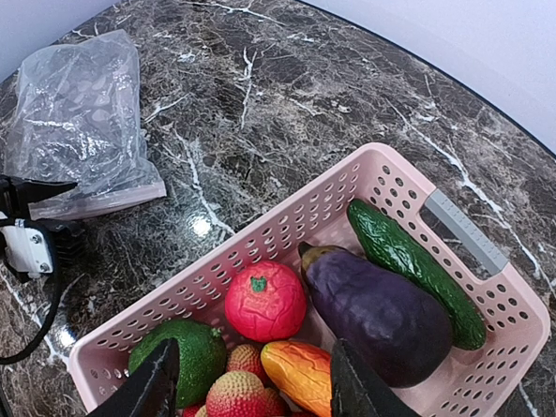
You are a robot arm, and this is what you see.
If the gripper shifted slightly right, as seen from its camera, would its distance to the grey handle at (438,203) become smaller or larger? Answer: Smaller
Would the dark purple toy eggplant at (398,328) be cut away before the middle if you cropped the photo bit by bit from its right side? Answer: Yes
